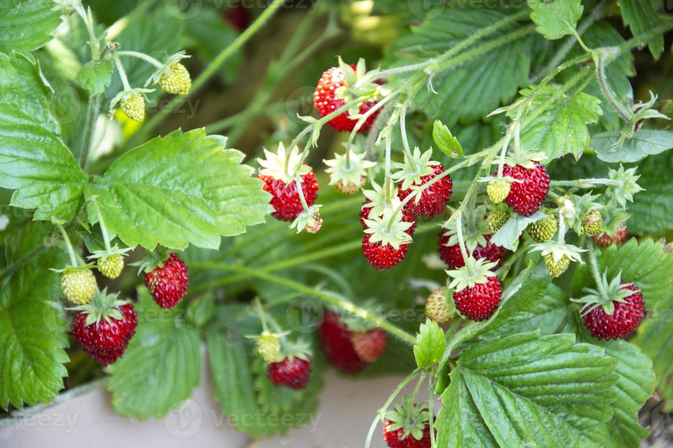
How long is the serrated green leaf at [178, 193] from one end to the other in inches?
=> 1.8in
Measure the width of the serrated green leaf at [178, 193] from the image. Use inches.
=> 1.2in
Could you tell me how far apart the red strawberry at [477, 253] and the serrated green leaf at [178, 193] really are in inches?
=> 3.0in
